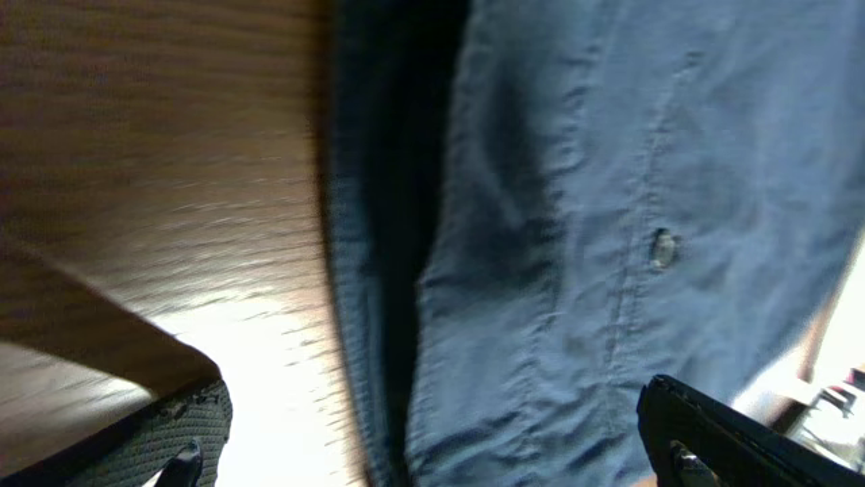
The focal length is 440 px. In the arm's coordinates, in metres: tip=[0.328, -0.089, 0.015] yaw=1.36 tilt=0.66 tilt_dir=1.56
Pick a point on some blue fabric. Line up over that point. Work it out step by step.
Blue fabric: pixel (650, 117)
Where the gripper would land: (381, 355)
Error right in the picture ≈ 0.094 m
Error up in the picture ≈ 0.056 m
Picture right, in the arm's axes = (cos(yaw), sin(yaw)) = (cos(1.36), sin(1.36)) = (0.209, 0.978)
Picture up, in the arm's axes = (-sin(yaw), cos(yaw)) = (-0.978, 0.209)
Move = error right × picture right + error up × picture up = 0.094 × (0.209, 0.978) + 0.056 × (-0.978, 0.209) = (-0.035, 0.104) m
New position = tip + move = (0.328, -0.089) + (-0.035, 0.104) = (0.293, 0.015) m
Length of the move = √((-0.035)² + 0.104²) = 0.110 m
Lined up to begin with (within 0.02 m)? 0.110 ≥ 0.02, so no
